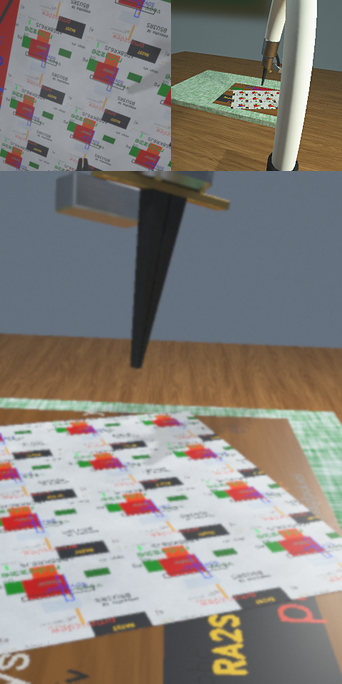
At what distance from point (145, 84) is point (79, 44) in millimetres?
77

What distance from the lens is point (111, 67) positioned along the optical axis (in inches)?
6.51

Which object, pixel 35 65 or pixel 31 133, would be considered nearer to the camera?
pixel 35 65

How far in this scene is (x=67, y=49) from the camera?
170 millimetres

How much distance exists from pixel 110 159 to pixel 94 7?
0.533ft

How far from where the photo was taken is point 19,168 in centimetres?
21.9

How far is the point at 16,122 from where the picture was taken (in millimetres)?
203

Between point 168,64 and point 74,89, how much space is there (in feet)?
0.31

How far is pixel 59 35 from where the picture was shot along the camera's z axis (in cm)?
16.8

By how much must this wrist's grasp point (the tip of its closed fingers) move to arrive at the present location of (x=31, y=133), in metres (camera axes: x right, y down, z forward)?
(-0.064, 0.013, 0.102)

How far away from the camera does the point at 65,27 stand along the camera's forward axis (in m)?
0.17

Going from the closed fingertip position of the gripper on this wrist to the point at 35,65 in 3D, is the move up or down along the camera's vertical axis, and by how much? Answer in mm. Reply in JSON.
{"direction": "up", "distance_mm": 68}

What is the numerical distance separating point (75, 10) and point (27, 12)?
5.1 centimetres

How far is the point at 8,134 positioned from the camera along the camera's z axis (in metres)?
0.21

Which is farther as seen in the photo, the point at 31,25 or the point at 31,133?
the point at 31,133

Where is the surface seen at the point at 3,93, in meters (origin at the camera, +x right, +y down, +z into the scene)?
(-0.097, 0.009, 0.196)

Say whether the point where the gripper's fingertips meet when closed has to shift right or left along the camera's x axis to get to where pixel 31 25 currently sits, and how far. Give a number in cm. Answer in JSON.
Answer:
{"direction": "left", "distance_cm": 5.4}

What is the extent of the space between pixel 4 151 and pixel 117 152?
0.15 meters

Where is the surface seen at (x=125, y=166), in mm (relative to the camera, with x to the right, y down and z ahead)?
(45, 92, 188)

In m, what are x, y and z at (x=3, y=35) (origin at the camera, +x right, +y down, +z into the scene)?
(-0.089, -0.055, 0.180)

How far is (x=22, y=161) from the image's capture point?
21.5 centimetres

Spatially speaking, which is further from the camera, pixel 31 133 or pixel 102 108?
pixel 31 133

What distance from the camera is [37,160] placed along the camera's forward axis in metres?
0.21

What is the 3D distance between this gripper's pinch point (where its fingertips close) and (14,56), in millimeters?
138
